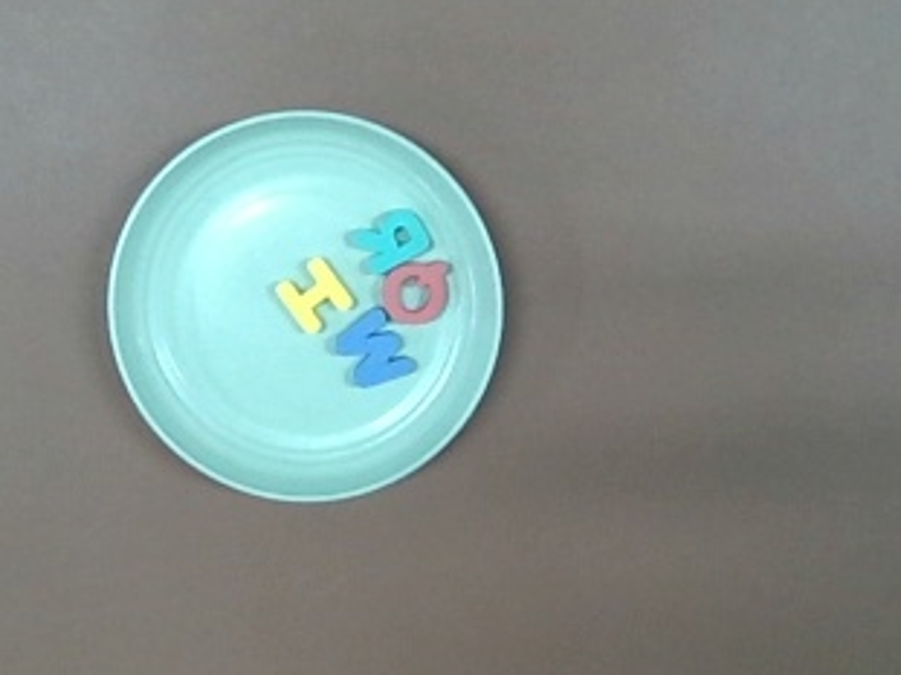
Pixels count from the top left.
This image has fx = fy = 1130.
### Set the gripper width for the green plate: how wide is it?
20.1 cm.

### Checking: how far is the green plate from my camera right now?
59.4 cm.

